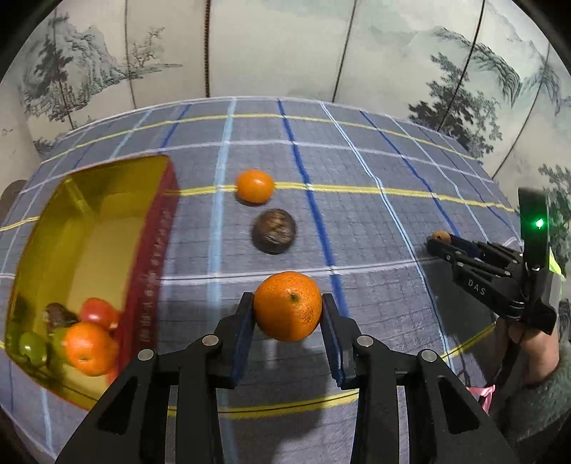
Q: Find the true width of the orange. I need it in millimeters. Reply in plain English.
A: 35 millimeters wide.
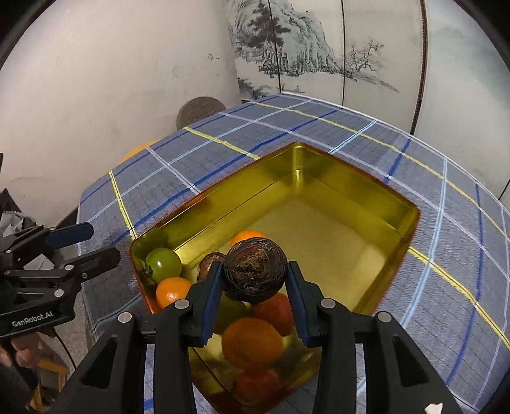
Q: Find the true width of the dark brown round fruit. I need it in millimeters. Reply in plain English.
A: 37 millimeters wide.
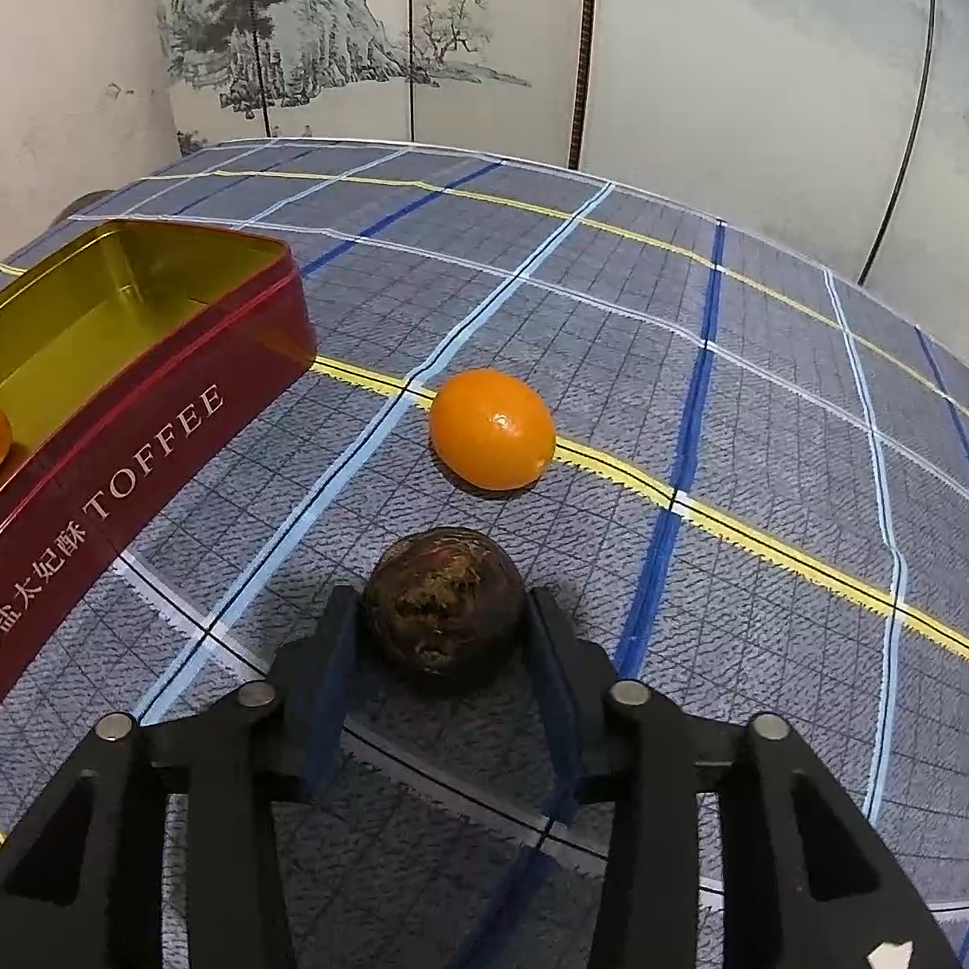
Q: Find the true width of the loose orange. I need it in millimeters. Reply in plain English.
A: 39 millimeters wide.
